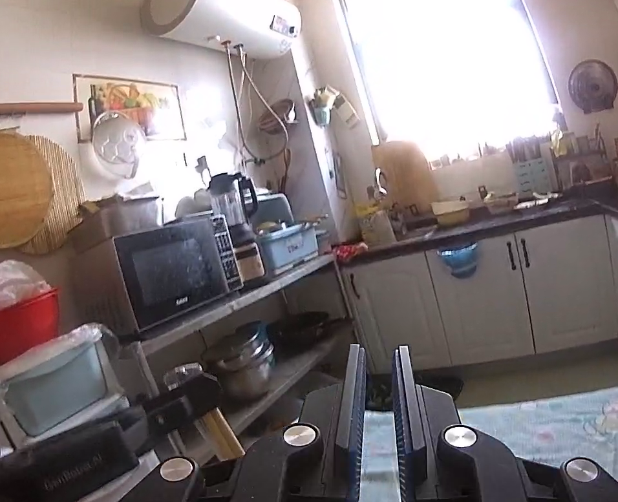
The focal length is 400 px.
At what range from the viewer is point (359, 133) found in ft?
7.697

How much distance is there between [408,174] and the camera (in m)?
2.220

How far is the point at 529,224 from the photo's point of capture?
147.1 cm

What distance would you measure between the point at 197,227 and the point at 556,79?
6.413ft

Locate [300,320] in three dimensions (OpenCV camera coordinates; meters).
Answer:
(-0.045, 0.325, 1.843)

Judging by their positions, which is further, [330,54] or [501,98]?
[330,54]

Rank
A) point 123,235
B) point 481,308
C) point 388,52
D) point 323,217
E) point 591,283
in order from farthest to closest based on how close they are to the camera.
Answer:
point 388,52, point 323,217, point 481,308, point 591,283, point 123,235

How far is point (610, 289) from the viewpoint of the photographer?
4.357 feet

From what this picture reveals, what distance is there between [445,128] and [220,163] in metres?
1.286

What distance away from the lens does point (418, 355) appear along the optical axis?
1832 mm

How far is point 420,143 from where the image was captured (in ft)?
7.360

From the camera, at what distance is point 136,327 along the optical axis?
3.179ft

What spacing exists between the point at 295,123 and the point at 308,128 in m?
0.083

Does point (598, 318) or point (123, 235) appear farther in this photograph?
point (598, 318)

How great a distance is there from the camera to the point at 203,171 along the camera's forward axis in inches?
70.41

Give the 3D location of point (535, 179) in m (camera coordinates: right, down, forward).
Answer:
(1.194, -0.394, 1.848)

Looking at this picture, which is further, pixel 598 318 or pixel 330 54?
pixel 330 54

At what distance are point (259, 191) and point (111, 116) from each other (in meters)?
0.781

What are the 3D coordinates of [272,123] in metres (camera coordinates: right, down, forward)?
(-0.215, -0.694, 2.092)

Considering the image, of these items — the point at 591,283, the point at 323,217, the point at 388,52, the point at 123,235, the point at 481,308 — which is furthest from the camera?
the point at 388,52

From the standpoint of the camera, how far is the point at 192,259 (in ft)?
3.943

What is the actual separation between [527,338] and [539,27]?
1736 mm

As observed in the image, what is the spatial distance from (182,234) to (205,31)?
1038mm
